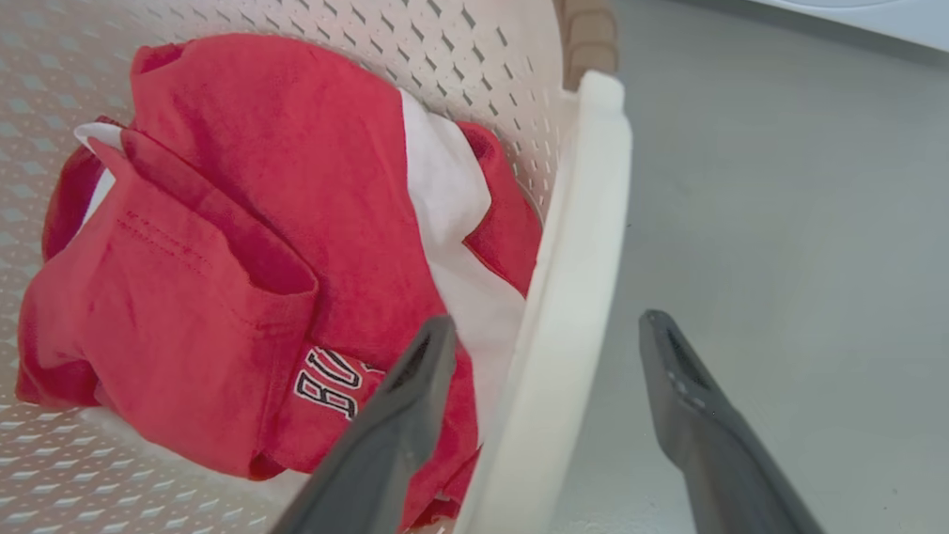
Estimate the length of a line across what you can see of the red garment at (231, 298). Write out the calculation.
True size ≈ 15.9 cm
Edge pixels: (176, 450), (322, 50)
Size in the image = √((322 - 176)² + (450 - 50)²) = 426 px
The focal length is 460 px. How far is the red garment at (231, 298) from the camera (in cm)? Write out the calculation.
Depth = focal length · true size / size in the image = 460 · 15.9 / 426 = 17.2 cm
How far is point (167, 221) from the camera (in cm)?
16.2
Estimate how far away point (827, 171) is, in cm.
22.6
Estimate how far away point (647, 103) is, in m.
0.24
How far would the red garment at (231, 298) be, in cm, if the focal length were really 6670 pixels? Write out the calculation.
Depth = focal length · true size / size in the image = 6670 · 15.9 / 426 = 249.0 cm
